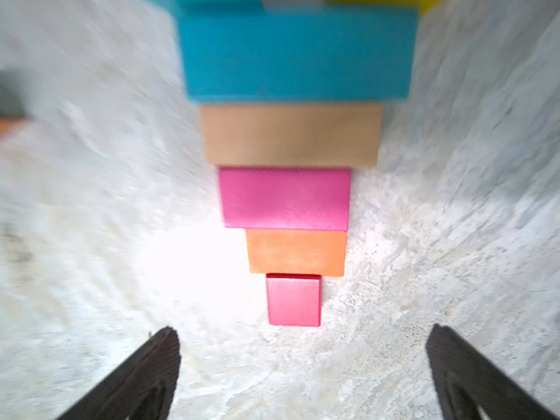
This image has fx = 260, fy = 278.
Is 3 centimetres more than the distance from the fingertips to the small pink block seen at x=268, y=198? Return a boolean.
=> false
